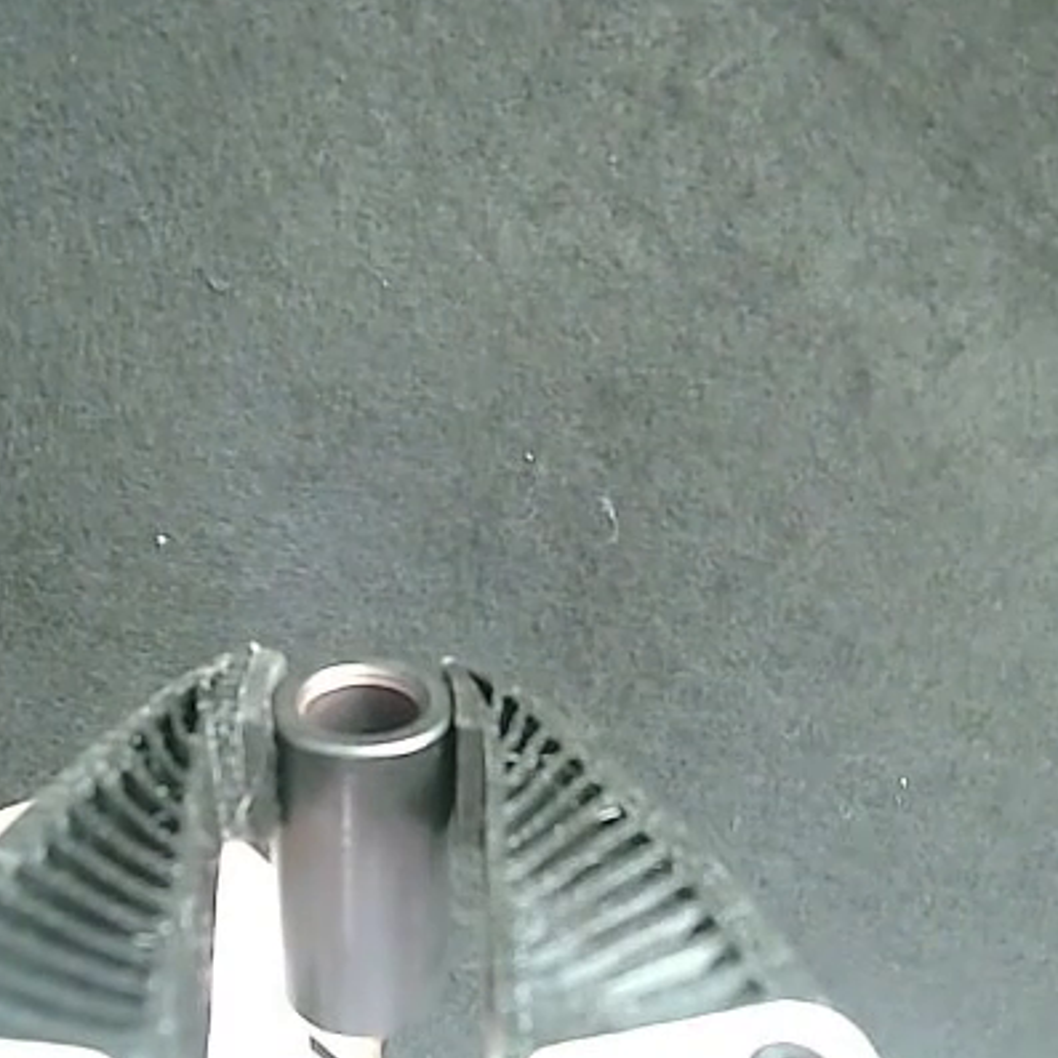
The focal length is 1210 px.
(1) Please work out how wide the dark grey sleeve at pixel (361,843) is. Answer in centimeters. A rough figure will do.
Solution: 2 centimeters
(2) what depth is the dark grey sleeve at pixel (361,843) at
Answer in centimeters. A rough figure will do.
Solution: 12 centimeters
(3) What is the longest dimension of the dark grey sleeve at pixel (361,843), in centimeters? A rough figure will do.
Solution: 4 centimeters
